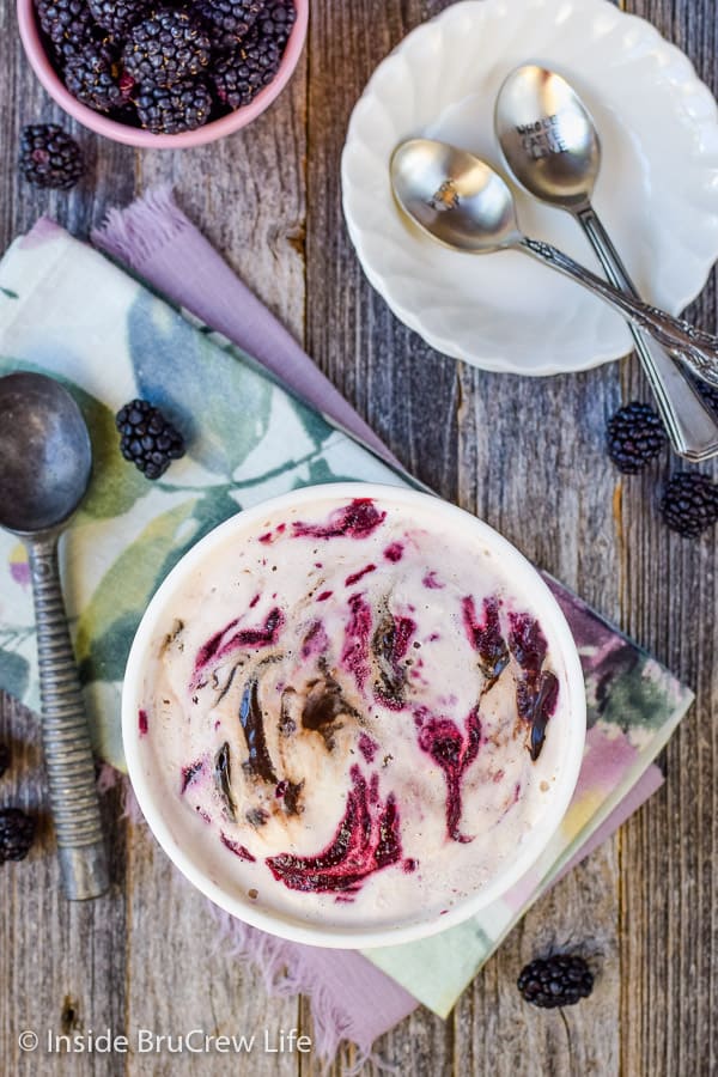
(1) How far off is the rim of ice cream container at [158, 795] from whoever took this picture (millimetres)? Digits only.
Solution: 561
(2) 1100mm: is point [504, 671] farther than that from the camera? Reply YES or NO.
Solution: NO
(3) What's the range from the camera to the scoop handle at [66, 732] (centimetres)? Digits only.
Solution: 61.0
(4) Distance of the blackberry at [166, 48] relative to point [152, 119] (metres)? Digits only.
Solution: 0.028
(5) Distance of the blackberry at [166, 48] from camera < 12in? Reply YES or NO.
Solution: NO
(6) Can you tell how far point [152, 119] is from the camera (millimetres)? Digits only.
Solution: 592
